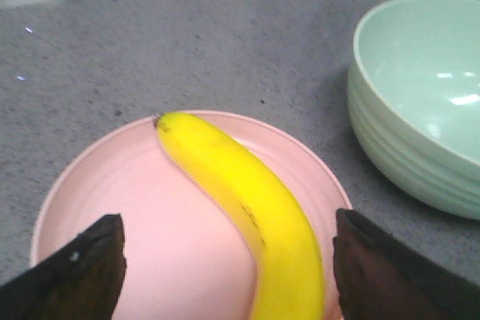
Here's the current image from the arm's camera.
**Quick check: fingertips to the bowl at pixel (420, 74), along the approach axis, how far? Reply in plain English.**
The bowl at pixel (420, 74): 26.8 centimeters.

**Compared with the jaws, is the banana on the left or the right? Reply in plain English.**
The banana? right.

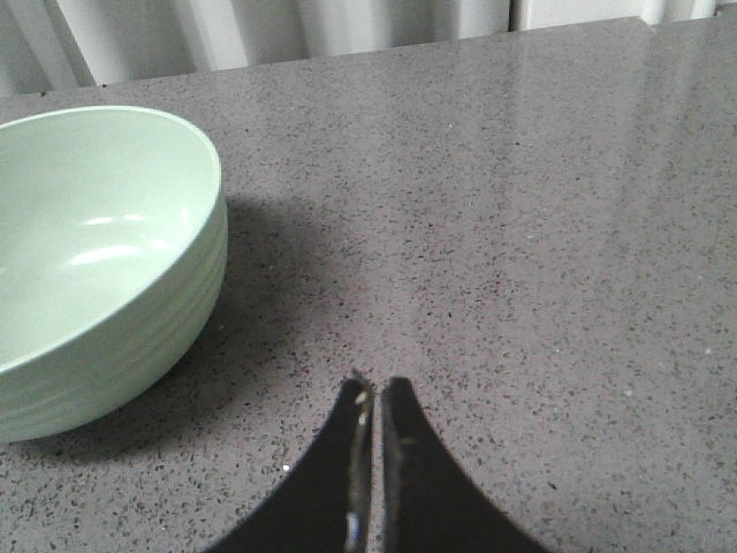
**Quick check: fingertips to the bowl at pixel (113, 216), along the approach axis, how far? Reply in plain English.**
The bowl: 24.8 centimeters.

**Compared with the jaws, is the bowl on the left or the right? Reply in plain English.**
The bowl? left.

